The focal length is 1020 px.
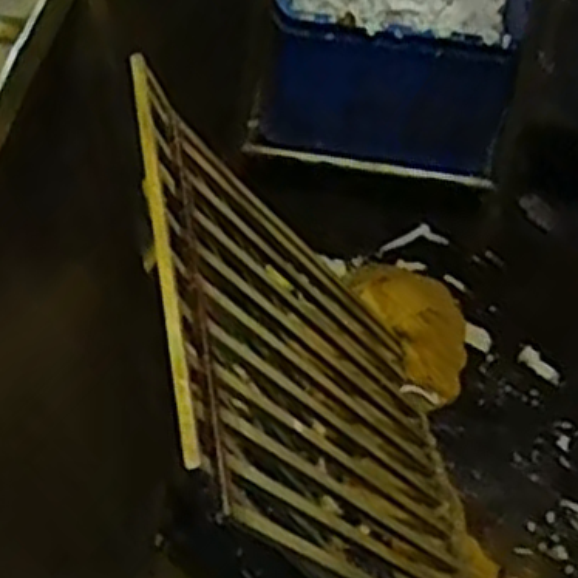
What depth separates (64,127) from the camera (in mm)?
760

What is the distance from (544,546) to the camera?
1.395 m

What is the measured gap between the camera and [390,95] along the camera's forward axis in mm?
1486

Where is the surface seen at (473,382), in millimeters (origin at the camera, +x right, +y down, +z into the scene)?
(274, 139, 1519)

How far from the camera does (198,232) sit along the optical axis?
105.0 cm

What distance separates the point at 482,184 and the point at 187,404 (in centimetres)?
86.3

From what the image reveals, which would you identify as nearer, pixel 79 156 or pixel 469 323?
pixel 79 156

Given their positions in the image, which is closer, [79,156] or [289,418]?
[79,156]

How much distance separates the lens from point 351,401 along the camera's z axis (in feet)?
4.079

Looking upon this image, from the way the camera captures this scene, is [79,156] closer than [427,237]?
Yes

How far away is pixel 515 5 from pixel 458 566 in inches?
32.48

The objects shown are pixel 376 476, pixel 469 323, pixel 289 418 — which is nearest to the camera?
pixel 289 418

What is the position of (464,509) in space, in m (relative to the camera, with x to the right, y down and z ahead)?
(0.243, 0.305, 1.410)

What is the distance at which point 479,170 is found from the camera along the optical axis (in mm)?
1581

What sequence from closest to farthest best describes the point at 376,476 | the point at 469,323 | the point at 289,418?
1. the point at 289,418
2. the point at 376,476
3. the point at 469,323

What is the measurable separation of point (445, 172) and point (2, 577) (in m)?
1.052

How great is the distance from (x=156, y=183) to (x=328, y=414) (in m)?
0.338

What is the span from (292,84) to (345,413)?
553 millimetres

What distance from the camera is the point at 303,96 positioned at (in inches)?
60.51

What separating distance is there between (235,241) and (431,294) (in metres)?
0.511

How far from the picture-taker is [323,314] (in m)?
1.287

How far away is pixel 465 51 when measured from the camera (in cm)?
136.4

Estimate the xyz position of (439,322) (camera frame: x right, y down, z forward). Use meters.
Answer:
(0.226, 0.050, 1.534)
